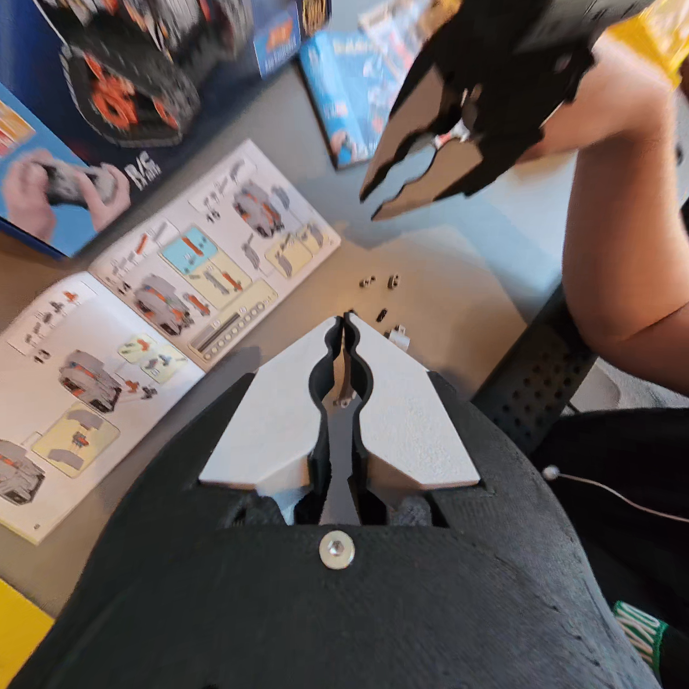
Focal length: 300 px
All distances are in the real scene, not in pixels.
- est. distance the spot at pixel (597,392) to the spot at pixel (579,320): 30.1 centimeters
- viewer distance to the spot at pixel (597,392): 53.8 centimeters
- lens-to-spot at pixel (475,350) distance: 34.9 centimeters
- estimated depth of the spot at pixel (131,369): 24.1 centimeters
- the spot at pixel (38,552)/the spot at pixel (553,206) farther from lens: the spot at pixel (553,206)
